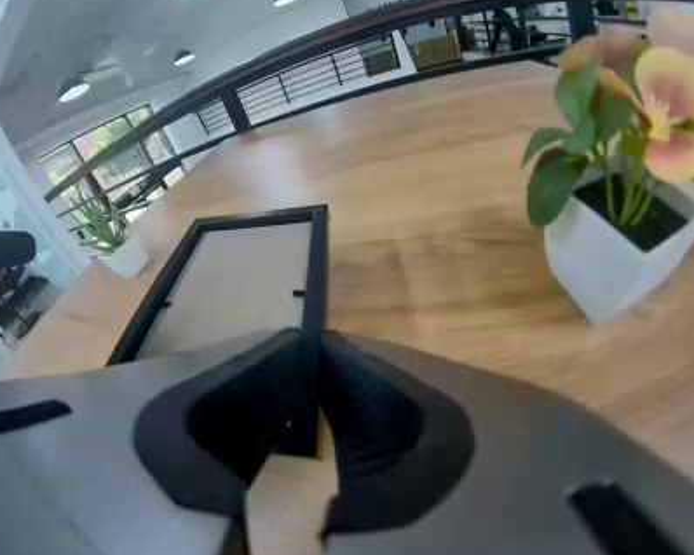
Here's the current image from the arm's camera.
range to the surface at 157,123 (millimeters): 830
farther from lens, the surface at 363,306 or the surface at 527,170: surface at 527,170
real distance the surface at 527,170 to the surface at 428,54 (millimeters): 5873
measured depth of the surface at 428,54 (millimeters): 4016
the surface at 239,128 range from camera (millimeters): 850
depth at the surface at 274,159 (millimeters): 450
